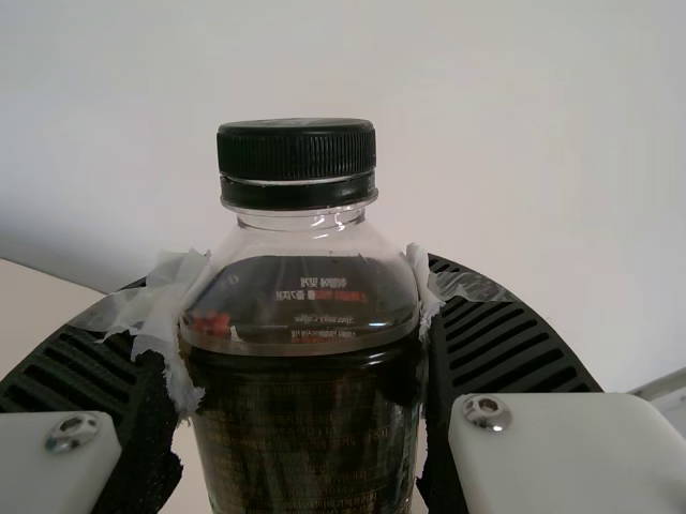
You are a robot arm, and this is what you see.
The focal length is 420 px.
(1) Distance of the point at (143, 84) from the lens? (in cm) Answer in a sentence.
Solution: The camera is 41.1 cm from the point at (143, 84).
(2) Looking at this photo, what's the depth of the point at (458, 208)? (in cm) Answer in a sentence.
Solution: It's 58.9 cm away.
(3) What is the Euclidean distance between the point at (158, 56) and the point at (310, 45)? (in cm) Answer in a sentence.
Solution: I get 14.8 cm.
(4) Does the camera see the point at (473, 119) from a shorter distance than the point at (158, 56)?
Solution: No
(5) how far past the point at (100, 388) is the point at (310, 45), depth-wise
(in cm) Tell me briefly.
Solution: 34.3 cm, approximately.
(6) Can you measure the point at (8, 236) to the point at (473, 119)? (in cm) Tell me briefly.
Solution: Best guess: 58.4 cm.
